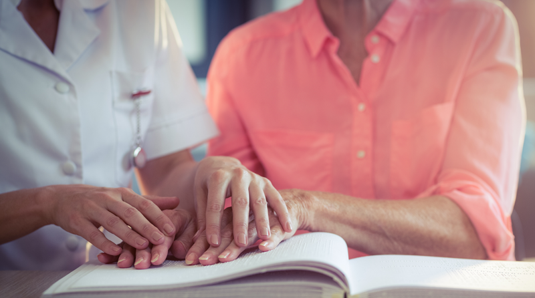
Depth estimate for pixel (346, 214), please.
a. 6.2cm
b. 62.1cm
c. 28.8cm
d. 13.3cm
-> b. 62.1cm
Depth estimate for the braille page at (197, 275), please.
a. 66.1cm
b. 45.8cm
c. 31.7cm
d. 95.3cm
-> b. 45.8cm
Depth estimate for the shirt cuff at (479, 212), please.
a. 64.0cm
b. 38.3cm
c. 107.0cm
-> a. 64.0cm
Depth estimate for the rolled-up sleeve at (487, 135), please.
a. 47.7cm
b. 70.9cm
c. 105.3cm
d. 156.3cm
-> b. 70.9cm
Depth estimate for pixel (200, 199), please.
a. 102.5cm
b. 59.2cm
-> b. 59.2cm
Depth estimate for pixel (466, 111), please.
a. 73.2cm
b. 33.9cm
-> a. 73.2cm
